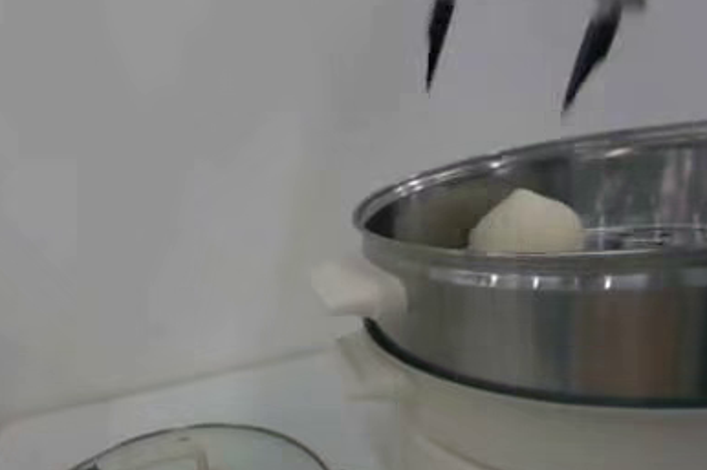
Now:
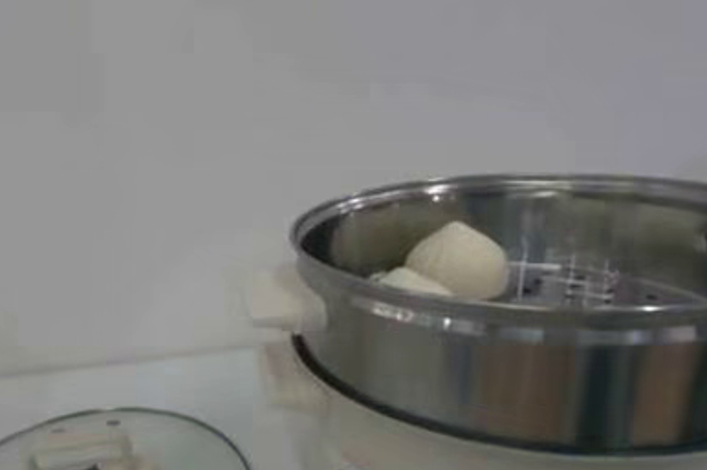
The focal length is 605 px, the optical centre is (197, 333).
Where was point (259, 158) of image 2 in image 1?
[301, 159]
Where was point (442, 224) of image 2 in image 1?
[507, 194]
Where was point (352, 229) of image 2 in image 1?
[415, 212]
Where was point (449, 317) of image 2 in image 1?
[537, 274]
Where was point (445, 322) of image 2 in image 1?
[534, 281]
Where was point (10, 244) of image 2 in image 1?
[62, 273]
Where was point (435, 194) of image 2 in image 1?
[496, 168]
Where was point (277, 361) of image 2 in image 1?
[353, 352]
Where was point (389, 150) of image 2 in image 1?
[433, 136]
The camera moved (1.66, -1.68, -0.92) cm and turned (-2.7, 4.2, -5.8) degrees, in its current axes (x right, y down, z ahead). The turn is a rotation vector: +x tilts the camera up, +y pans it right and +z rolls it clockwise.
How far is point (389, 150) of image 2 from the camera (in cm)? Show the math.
Same point in image 1: (433, 136)
Lens distortion: small
Corrected for the turn = (433, 136) rotated by (2.7, -4.2, 5.8) degrees = (406, 132)
Shift in y = 132 - 150 = -18 px
Pixels from centre = 132 - 333 = -201 px
Depth = (focal length × move down - pixels from centre × move ahead) / shift = (605 × (-1.68) - (-201) × (-0.92)) / (-18) = (-1016.4 - 184.92) / (-18) = -1201.32 / (-18) = 66.7 cm
